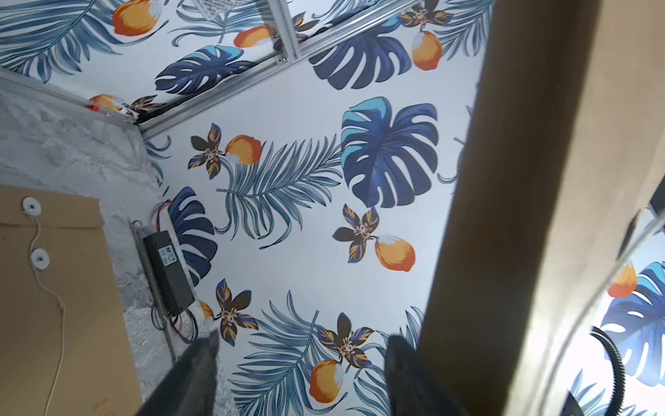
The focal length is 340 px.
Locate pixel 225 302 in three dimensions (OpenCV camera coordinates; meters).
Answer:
(-0.255, 0.201, 0.818)

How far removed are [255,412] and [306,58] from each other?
77.1cm

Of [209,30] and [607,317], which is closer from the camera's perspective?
[209,30]

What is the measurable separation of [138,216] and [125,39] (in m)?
0.30

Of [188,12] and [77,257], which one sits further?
[188,12]

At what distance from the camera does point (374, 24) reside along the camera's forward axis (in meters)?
0.80

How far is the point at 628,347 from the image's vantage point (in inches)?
30.53

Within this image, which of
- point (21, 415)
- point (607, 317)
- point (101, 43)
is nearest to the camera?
point (21, 415)

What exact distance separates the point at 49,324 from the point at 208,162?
0.50 m

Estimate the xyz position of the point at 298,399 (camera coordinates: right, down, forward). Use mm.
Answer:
(-81, 388, 811)

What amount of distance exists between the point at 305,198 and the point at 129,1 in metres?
0.50

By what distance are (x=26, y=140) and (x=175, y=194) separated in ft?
1.33

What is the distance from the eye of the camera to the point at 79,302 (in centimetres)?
42.2

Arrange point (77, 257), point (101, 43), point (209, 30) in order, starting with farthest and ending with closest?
point (209, 30)
point (101, 43)
point (77, 257)

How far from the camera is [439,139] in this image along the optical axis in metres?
0.79

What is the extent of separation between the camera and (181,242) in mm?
820

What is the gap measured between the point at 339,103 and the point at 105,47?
1.603ft

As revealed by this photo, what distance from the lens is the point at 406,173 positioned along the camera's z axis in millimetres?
797

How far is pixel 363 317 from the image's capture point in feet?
2.63

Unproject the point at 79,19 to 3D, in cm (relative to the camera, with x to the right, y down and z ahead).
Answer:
(-35.3, -24.5, 42.1)

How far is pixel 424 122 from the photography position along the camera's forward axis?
79.6 centimetres

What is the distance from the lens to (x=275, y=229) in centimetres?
81.1

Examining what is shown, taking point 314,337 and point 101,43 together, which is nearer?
point 101,43
